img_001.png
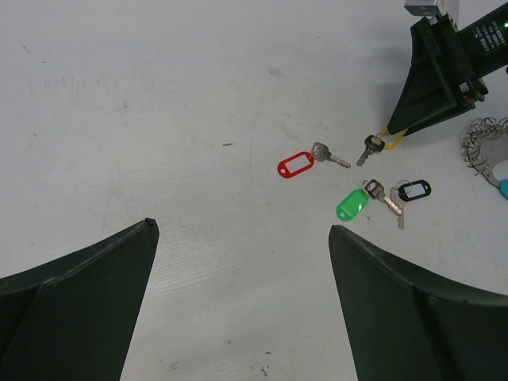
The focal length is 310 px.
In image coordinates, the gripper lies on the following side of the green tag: left.
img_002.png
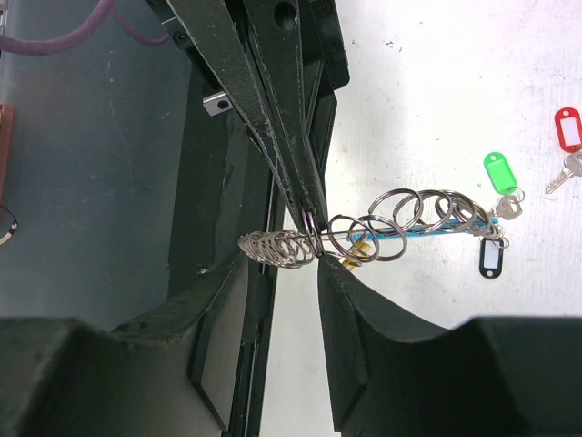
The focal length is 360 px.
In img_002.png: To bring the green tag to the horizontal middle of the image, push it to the left.
